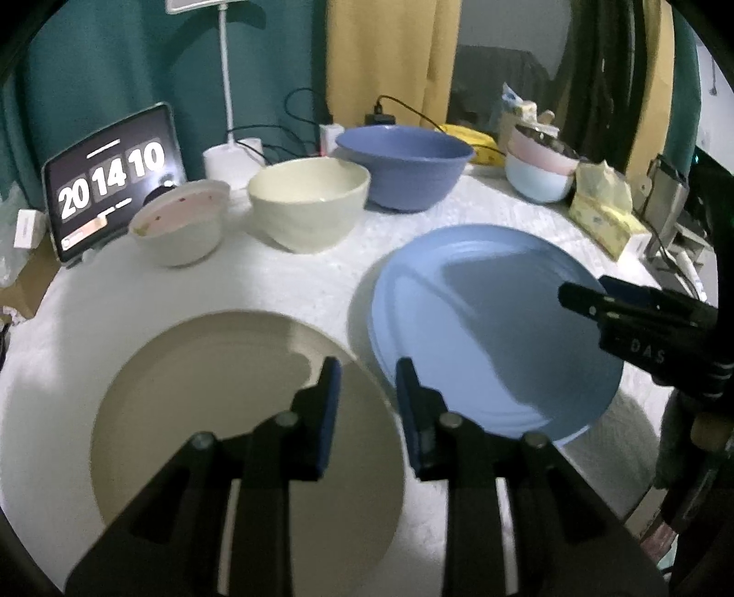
> What's the front-to-back distance from the point at <454, 264> to the point at <355, 98>, relative to the camera (centimeters)? Reply in plain English.
Relative to the point at <454, 264>, the point at <355, 98> is further back by 14 centimeters.
> Which lies at a shorter distance from the camera: the point at <233, 430> or the point at <397, 96>? Reply in plain English.
Comparing the point at <233, 430> and the point at <397, 96>, the smaller distance from the camera belongs to the point at <233, 430>.
> From the camera, how far is the point at <134, 195> (centimeters)? Reply in plain English.
Looking through the camera, the point at <134, 195> is about 28 centimeters away.
> Check whether the distance from the camera to the point at <586, 320> exceeds 10 centimeters. Return a boolean.
true
> Distance from the point at <474, 318> to the point at <586, 320> (centimeters)? Reply in plain English.
The distance of the point at <586, 320> from the point at <474, 318> is about 9 centimeters.
> What's the distance to the point at <474, 318> from the camera position (centimeters)? Reply in plain English.
In camera coordinates, the point at <474, 318> has a depth of 20 centimeters.
